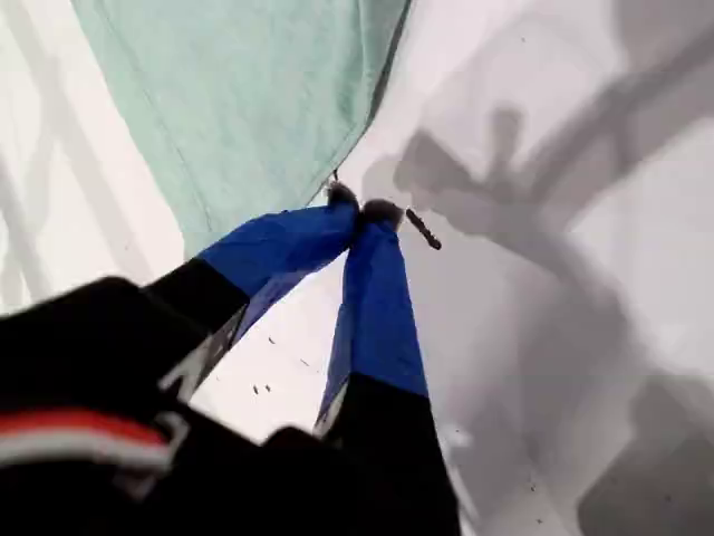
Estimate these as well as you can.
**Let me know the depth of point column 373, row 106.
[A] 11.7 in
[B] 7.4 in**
[B] 7.4 in

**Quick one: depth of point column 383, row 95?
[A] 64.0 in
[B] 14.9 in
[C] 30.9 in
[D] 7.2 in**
[D] 7.2 in

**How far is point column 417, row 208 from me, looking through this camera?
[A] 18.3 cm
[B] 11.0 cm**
[A] 18.3 cm

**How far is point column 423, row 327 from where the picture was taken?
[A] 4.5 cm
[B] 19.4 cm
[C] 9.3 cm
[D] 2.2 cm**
[B] 19.4 cm

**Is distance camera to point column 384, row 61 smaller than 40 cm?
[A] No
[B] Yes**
[B] Yes

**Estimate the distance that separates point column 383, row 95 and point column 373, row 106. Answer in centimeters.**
0.6 cm.

